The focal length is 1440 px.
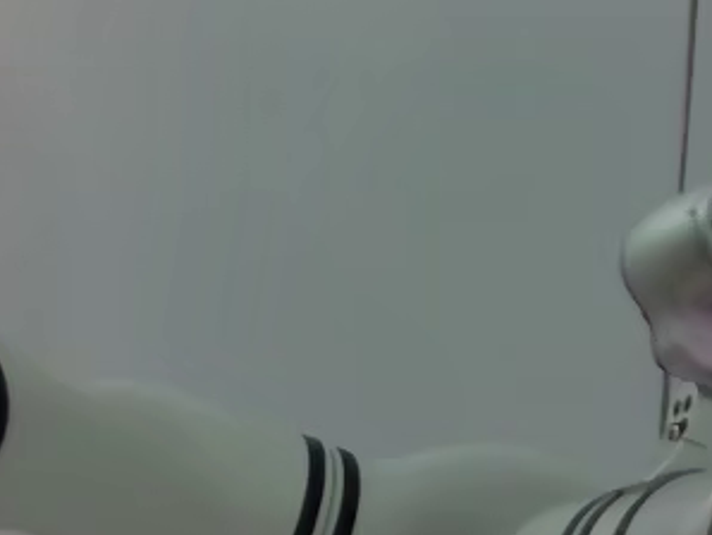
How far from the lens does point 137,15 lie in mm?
830

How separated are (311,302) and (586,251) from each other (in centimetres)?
15.5

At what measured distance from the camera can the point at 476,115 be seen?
0.815 m

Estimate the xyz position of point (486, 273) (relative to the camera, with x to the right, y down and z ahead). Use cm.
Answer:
(7.2, 0.3, 79.7)

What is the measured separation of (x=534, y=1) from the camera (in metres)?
0.827

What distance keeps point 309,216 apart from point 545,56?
16.3cm

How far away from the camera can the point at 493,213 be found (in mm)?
804

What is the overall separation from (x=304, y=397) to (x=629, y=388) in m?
0.177

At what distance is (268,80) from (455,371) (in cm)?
19.5

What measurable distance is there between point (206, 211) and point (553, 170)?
0.194 meters

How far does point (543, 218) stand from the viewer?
0.803m

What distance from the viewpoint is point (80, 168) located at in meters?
0.816

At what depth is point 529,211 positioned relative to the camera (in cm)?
80.4

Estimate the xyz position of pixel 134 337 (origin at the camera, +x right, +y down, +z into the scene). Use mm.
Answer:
(-120, 39, 799)

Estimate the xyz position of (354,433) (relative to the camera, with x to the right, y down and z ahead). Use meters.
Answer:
(-0.001, 0.090, 0.778)

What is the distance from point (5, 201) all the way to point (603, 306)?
0.333 m

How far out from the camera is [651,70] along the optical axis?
81.8 cm

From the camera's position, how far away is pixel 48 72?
826 millimetres
